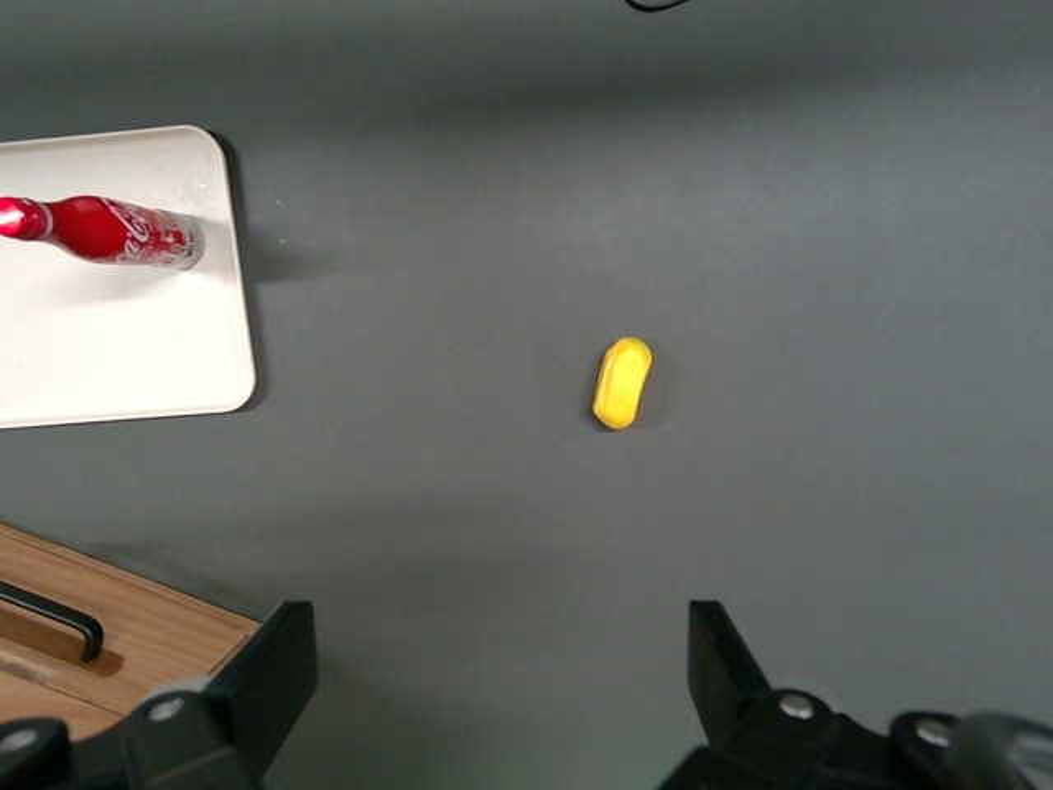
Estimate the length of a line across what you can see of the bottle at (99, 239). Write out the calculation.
True size ≈ 5.1 cm
Edges: (97, 263), (105, 197)
Size in the image = √((105 − 97)² + (263 − 197)²) = 66 px
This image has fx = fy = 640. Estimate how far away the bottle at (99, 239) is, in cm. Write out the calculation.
Distance from the camera = focal length × true size ÷ size in the image = 640 × 5.1 ÷ 66 = 49.5 cm
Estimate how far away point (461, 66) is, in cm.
56.6
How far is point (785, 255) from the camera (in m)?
0.58
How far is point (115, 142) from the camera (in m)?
0.58
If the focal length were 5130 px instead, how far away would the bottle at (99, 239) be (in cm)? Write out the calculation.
Distance from the camera = focal length × true size ÷ size in the image = 5130 × 5.1 ÷ 66 = 396.4 cm
